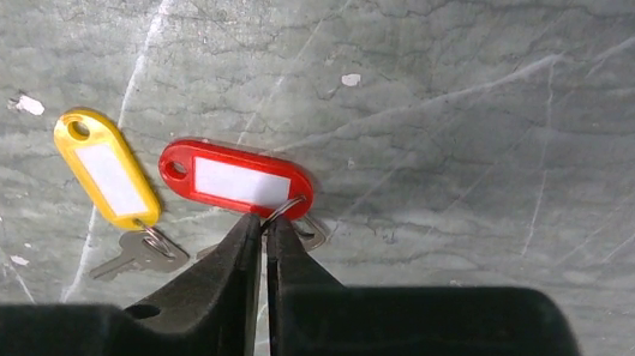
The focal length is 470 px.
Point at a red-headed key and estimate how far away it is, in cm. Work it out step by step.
Location: (231, 179)
Endpoints: (160, 162), (312, 198)
Apparent size = sqrt((312 - 160)^2 + (198 - 162)^2) = 156 px
Actual size: about 4.8 cm
Depth = focal length * actual size / apparent size = 470 * 4.8 / 156 = 14.5 cm
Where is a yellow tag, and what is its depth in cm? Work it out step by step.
Location: (89, 140)
Endpoints: (69, 111), (144, 224)
Apparent size = sqrt((144 - 69)^2 + (224 - 111)^2) = 136 px
Actual size: about 4.6 cm
Depth = focal length * actual size / apparent size = 470 * 4.6 / 136 = 15.9 cm
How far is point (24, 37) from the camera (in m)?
0.128
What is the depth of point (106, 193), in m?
0.158
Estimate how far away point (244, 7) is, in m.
0.111
